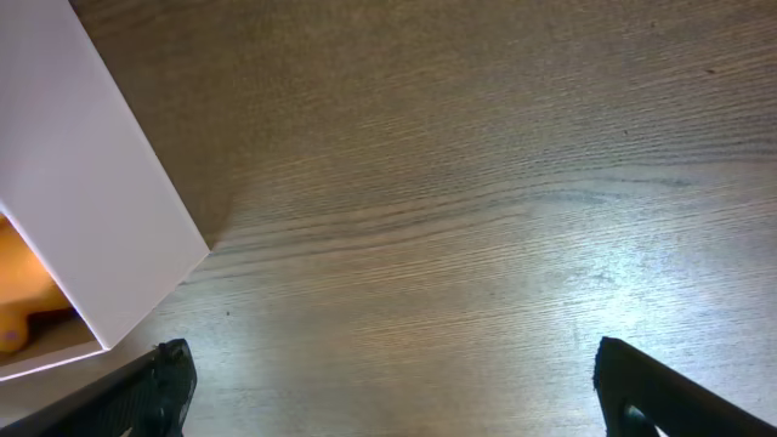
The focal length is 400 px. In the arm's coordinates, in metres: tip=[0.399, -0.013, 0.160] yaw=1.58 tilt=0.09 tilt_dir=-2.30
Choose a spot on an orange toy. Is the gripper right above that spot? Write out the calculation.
Orange toy: pixel (30, 295)
Going straight down, the gripper lands at: (403, 175)
Error right in the image ≈ -0.218 m
Error up in the image ≈ -0.062 m
Image right, in the arm's axes = (cos(yaw), sin(yaw)) = (cos(1.58), sin(1.58)) = (-0.009, 1.000)
Image up, in the arm's axes = (-sin(yaw), cos(yaw)) = (-1.000, -0.009)
Move = error right * image right + error up * image up = -0.218 * (-0.009, 1.000) + (-0.062) * (-1.000, -0.009) = (0.064, -0.217) m
Goal = tip + move = (0.399, -0.013) + (0.064, -0.217) = (0.463, -0.230) m
Distance to move = sqrt(0.064^2 + (-0.217)^2) = 0.226 m
Lined up (within 0.02 m)? 0.226 >= 0.02, so no
